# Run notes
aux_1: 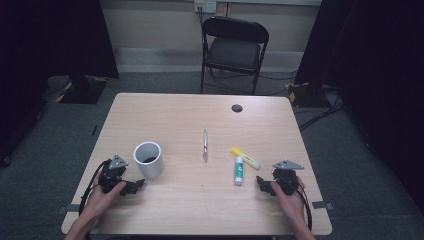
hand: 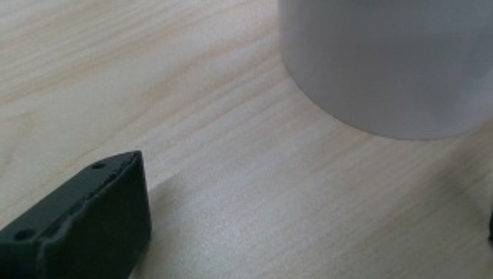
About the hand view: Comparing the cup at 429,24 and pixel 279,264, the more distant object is pixel 279,264.
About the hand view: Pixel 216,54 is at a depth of 12.6 centimeters.
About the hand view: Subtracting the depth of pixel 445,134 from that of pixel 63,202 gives -3.7 centimeters.
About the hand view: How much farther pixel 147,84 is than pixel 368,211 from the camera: 2.5 centimeters.
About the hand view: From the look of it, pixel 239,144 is 11.1 centimeters from the camera.
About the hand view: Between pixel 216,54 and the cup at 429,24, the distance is 7.6 centimeters.
